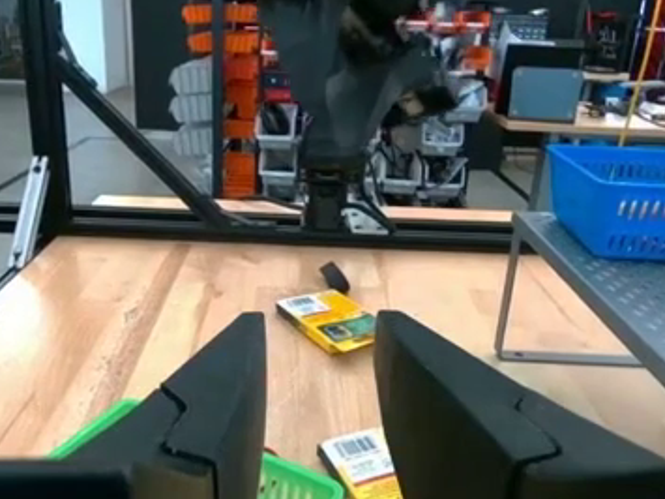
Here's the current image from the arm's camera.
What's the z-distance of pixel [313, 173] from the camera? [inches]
30.9 in
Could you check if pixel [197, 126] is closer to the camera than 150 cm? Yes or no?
No
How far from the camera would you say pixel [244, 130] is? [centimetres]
278.1 cm
